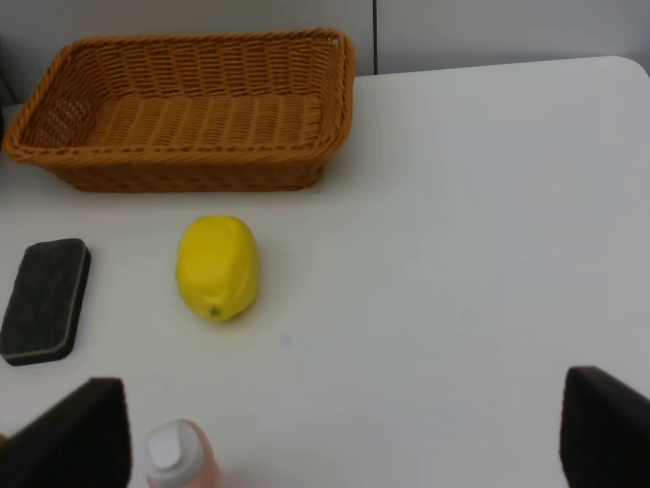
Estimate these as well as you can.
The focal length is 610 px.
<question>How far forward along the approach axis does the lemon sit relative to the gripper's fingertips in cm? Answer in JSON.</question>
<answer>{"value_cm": 28.7}</answer>
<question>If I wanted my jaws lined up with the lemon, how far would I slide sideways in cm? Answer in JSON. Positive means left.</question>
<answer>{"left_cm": 7.6}</answer>
